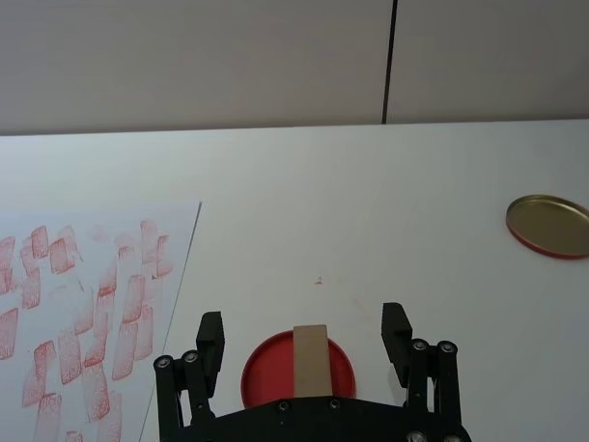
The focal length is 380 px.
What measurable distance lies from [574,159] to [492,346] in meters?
0.221

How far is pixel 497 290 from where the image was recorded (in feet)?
0.911

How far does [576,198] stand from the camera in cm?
32.9

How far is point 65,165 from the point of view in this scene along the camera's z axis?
39.7 centimetres

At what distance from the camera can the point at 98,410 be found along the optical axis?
9.11 inches

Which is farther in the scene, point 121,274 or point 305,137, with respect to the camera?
point 305,137

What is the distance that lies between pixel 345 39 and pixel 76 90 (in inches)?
11.49

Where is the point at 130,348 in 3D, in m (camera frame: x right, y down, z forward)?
(-0.112, 0.088, 0.258)

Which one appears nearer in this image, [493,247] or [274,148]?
[493,247]

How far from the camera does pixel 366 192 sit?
0.347m

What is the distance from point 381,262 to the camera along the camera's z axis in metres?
0.298

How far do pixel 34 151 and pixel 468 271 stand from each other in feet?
1.498

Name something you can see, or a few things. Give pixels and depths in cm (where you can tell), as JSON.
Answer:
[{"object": "stamp", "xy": [312, 360]}, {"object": "gold lid", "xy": [554, 226], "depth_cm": 30.9}, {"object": "table", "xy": [371, 182], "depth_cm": 35.5}]

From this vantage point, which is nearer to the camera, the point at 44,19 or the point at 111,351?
the point at 111,351

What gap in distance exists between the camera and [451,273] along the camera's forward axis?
11.36 inches

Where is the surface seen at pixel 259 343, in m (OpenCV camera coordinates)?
(-0.024, 0.084, 0.261)

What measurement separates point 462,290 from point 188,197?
0.808 feet

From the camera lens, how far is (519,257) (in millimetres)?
295
